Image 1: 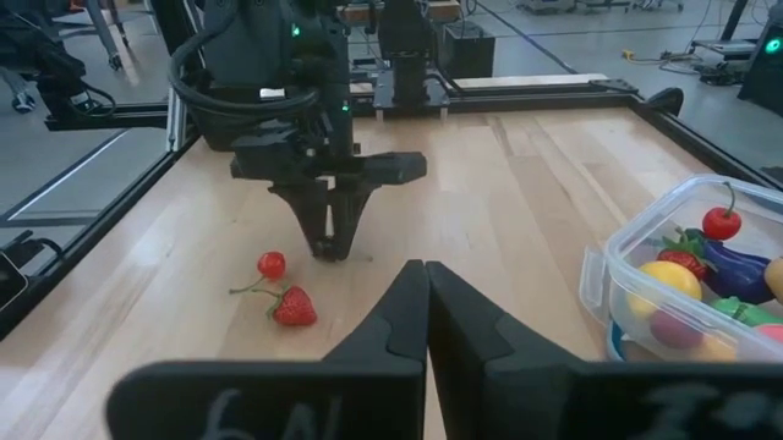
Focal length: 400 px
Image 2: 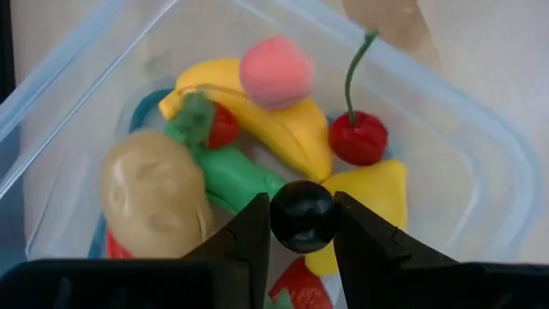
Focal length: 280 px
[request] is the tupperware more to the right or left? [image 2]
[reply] left
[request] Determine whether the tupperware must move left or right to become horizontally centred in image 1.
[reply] left
